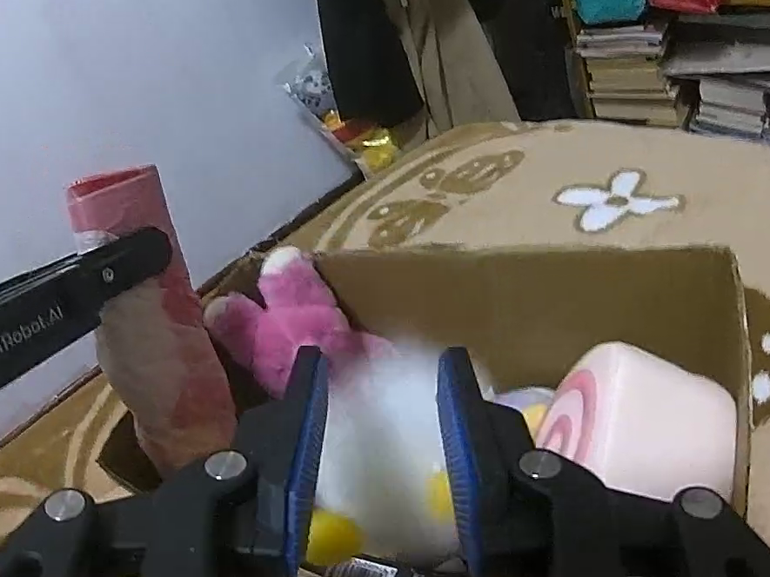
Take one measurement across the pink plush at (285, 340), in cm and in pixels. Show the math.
Real size ≈ 5.5 cm
Endpoints: (252, 372), (334, 296)
Apparent size = √((334 − 252)² + (372 − 296)²) = 112 px
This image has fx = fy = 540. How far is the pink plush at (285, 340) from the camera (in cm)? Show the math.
Distance from the camera = focal length × real size / apparent size = 540 × 5.5 / 112 = 26.5 cm
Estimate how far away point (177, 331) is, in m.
0.194
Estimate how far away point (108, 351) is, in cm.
18.1
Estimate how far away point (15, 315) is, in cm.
10.8
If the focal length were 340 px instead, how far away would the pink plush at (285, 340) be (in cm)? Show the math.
Distance from the camera = focal length × real size / apparent size = 340 × 5.5 / 112 = 16.7 cm
